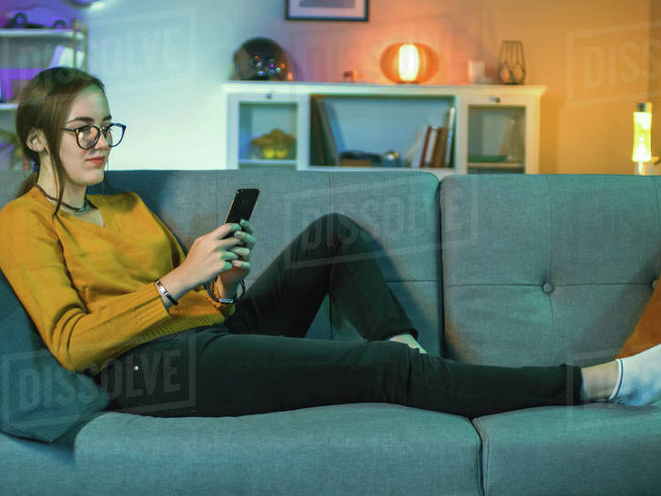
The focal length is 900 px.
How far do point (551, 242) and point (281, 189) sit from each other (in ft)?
2.07

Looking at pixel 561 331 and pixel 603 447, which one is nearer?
pixel 603 447

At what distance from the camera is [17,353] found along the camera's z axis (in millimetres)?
1599

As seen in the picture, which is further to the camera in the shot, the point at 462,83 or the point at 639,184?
the point at 462,83

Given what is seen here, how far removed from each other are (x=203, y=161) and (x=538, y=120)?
6.01ft

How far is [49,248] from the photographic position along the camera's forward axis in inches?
67.4

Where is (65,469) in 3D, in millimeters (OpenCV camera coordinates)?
(-445, 373, 1538)

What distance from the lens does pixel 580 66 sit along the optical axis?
4.98 m

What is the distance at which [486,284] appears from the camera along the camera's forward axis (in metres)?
2.03

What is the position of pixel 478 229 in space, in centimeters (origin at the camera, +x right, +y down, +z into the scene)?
(34, -4, 206)

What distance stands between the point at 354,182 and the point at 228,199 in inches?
11.5

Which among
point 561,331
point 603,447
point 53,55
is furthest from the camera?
point 53,55

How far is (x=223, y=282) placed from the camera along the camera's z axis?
6.30 feet

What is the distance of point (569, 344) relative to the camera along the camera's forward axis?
6.55 ft

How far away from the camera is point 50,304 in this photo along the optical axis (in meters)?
1.65

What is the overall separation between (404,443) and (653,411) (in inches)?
18.3

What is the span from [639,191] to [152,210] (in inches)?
44.0

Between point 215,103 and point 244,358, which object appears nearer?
point 244,358

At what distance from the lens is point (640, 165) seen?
170 inches

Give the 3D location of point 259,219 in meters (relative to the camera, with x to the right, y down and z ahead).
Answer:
(-0.16, -0.06, 2.07)

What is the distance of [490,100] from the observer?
4693 mm

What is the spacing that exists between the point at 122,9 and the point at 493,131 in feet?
6.99

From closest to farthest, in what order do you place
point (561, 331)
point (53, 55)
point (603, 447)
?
point (603, 447)
point (561, 331)
point (53, 55)
